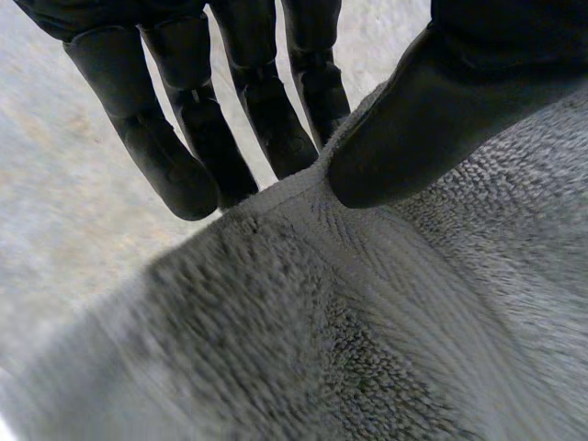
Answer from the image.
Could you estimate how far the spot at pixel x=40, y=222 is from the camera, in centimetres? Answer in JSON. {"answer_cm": 54.8}
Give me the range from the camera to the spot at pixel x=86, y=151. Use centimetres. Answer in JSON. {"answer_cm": 57.1}
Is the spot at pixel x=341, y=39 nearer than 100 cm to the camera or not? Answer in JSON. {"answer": true}
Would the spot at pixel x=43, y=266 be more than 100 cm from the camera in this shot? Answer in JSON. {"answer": false}
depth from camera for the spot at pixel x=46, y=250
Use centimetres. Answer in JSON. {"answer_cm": 54.9}
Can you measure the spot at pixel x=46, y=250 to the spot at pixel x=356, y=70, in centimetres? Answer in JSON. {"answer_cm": 65.4}
